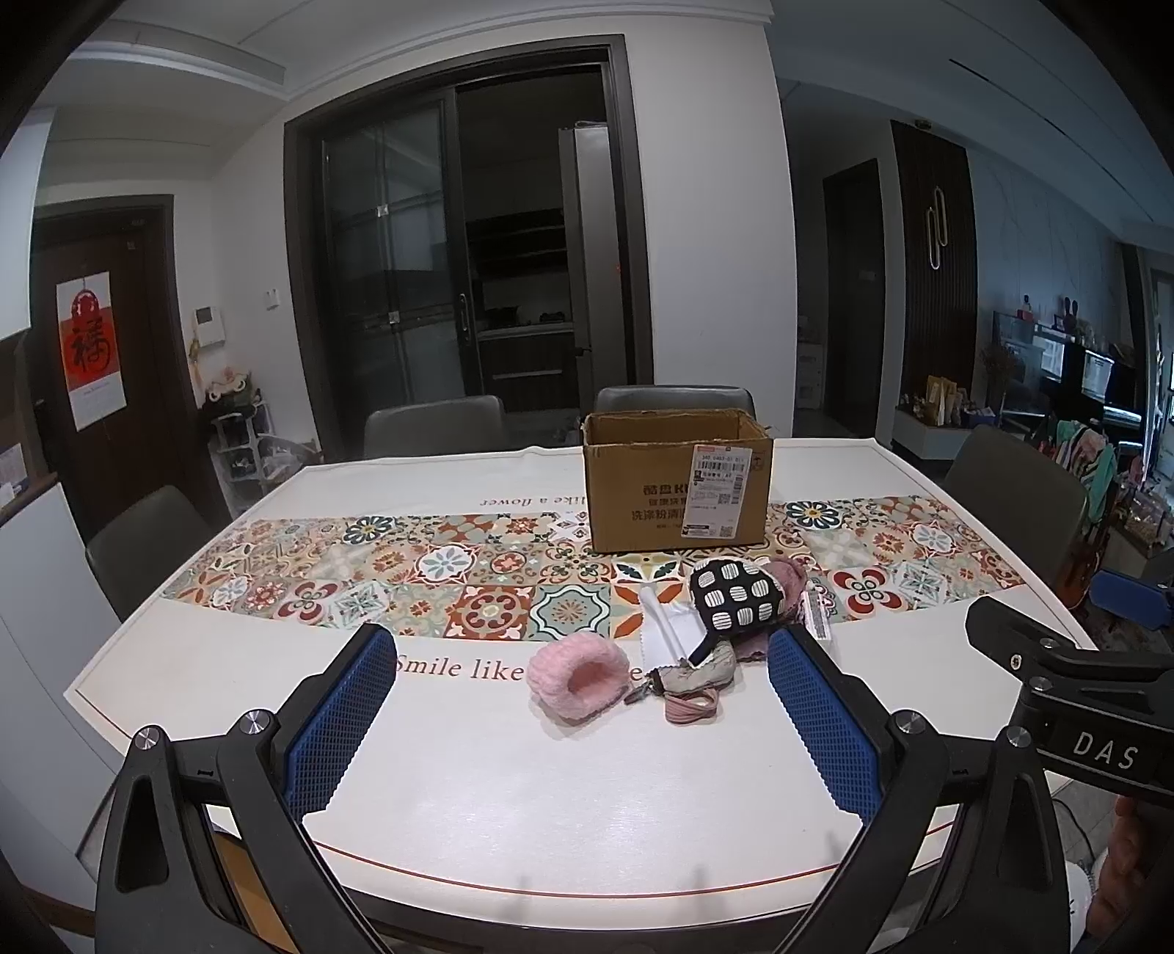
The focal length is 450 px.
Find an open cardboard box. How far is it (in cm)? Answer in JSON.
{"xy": [677, 489], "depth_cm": 54.4}
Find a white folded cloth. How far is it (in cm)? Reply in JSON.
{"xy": [670, 632], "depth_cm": 41.8}
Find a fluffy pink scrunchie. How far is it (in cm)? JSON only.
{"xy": [580, 676], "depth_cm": 35.9}
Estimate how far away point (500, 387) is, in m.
3.691
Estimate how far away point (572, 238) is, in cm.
170.1
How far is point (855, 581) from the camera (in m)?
0.483
